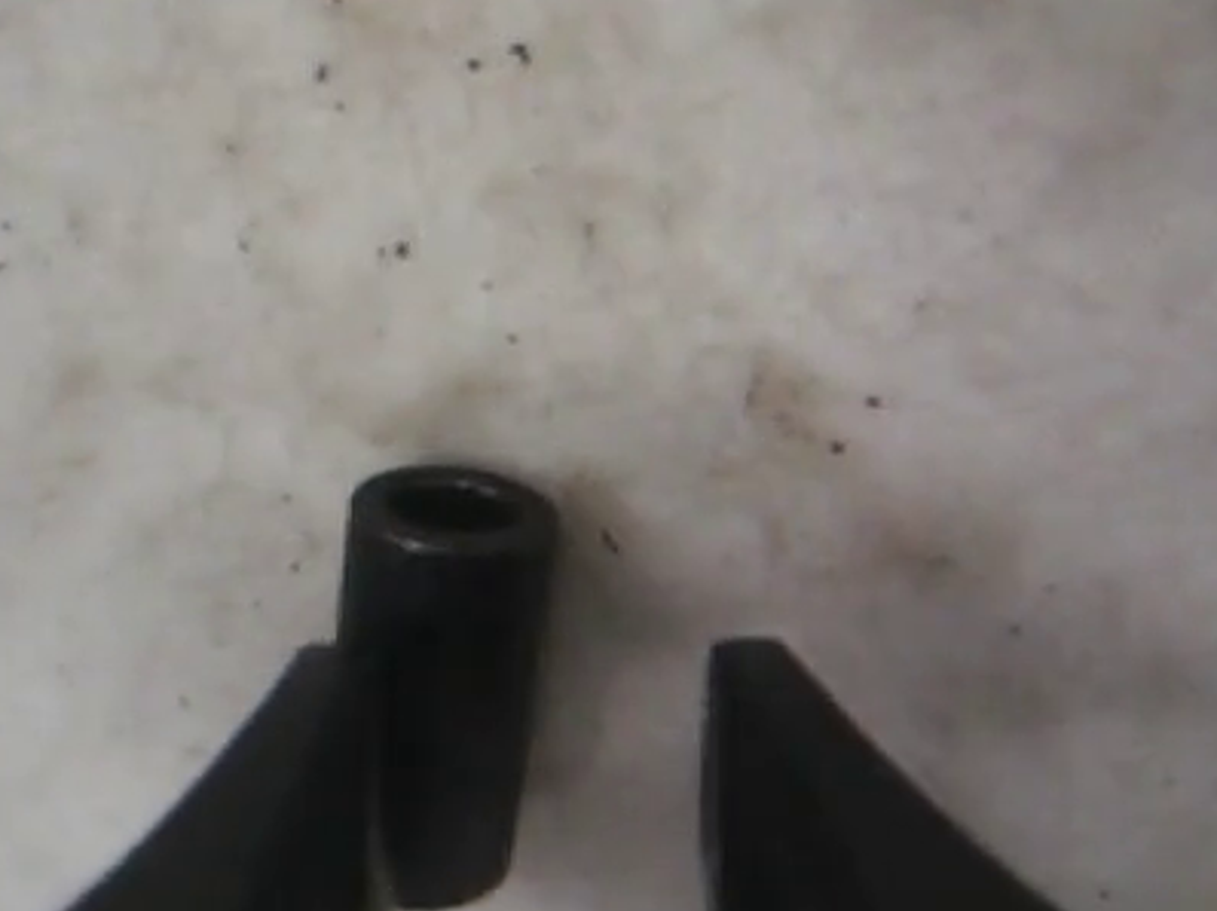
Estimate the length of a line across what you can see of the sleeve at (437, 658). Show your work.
Actual size ~ 3.7 cm
Opposite edges: (408, 909), (461, 466)
Apparent size = sqrt((461 - 408)**2 + (909 - 466)**2) = 446 px
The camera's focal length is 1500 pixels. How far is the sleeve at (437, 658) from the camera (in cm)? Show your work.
Distance = focal length * actual size / apparent size = 1500 * 3.7 / 446 = 12.4 cm
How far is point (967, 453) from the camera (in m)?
0.124
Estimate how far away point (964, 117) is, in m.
0.117
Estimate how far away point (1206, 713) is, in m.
0.126
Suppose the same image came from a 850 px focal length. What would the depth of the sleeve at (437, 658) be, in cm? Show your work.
Distance = focal length * actual size / apparent size = 850 * 3.7 / 446 = 7.1 cm
